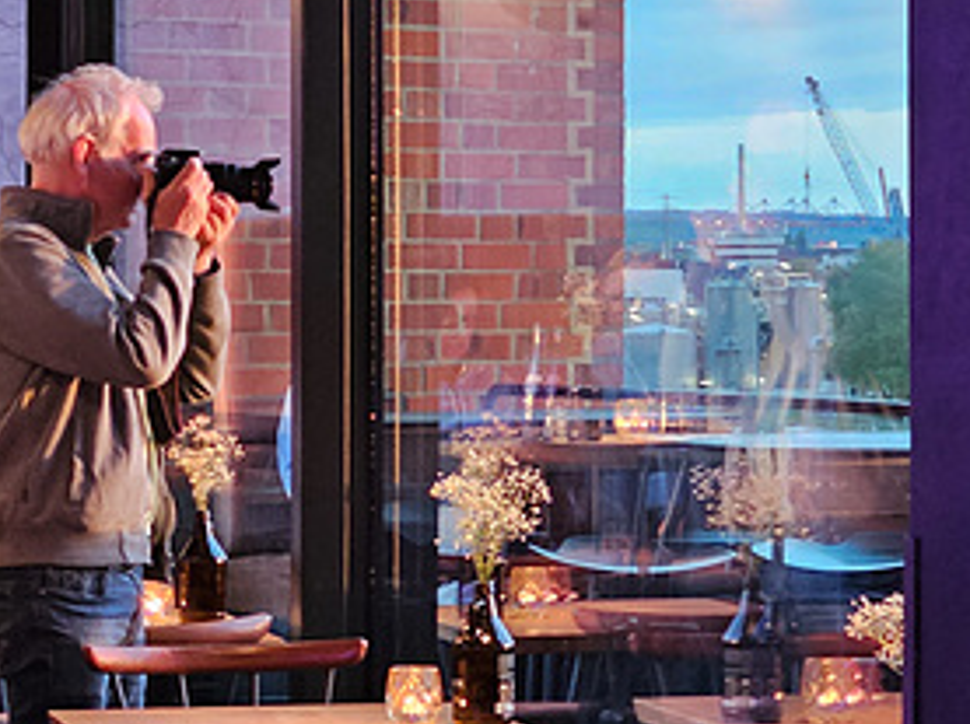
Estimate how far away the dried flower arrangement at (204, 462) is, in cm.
660.9
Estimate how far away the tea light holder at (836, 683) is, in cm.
379.3
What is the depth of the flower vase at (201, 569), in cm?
560.5
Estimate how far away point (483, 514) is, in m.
4.965
